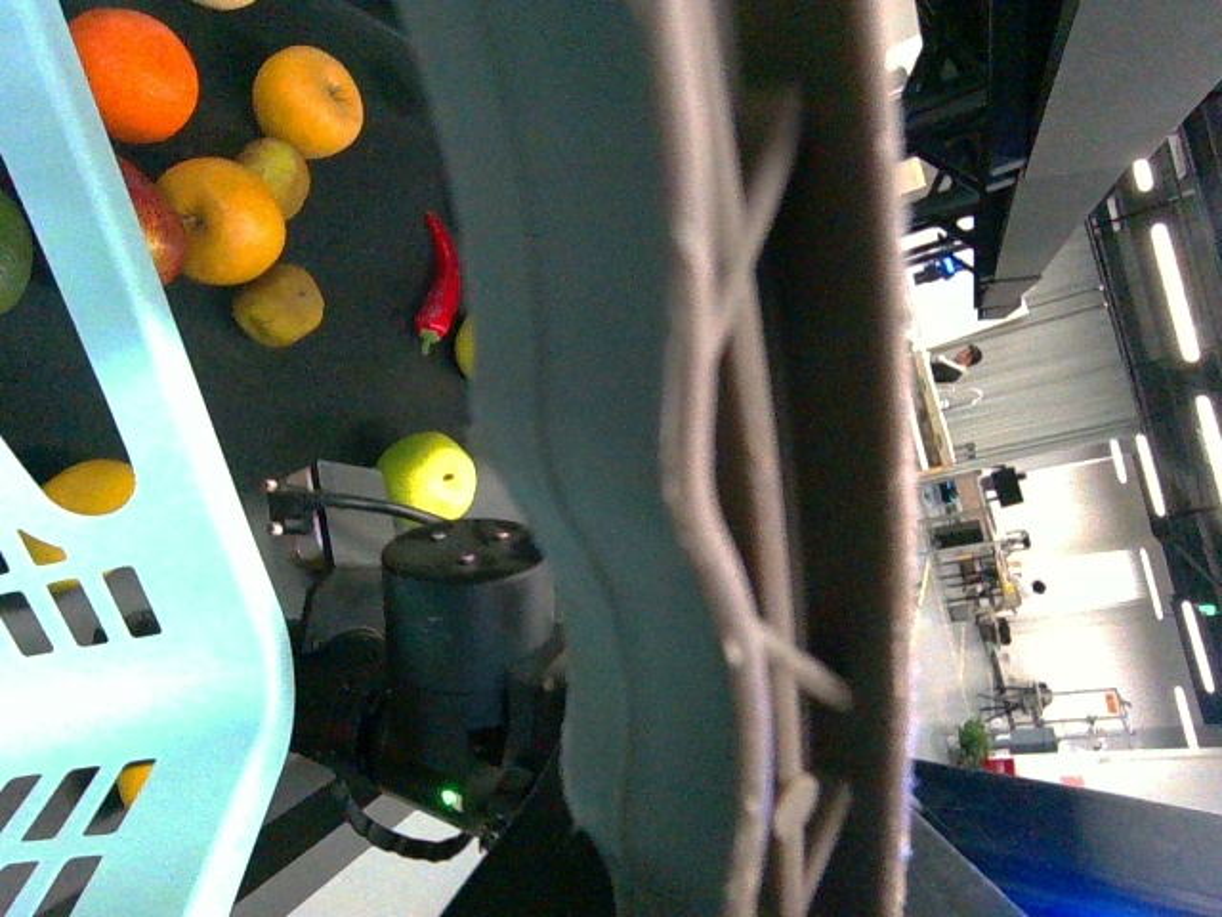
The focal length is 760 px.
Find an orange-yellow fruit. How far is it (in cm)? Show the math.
Position in the image: (308, 96)
Opposite edges: (286, 141), (333, 58)
Apparent span = sqrt((333 - 286)^2 + (141 - 58)^2) = 95 px
Real span: about 7.6 cm
Depth = focal length * real span / apparent span = 760 * 7.6 / 95 = 60.8 cm
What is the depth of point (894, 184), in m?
0.062
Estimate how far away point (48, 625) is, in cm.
21.2
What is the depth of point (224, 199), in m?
0.467
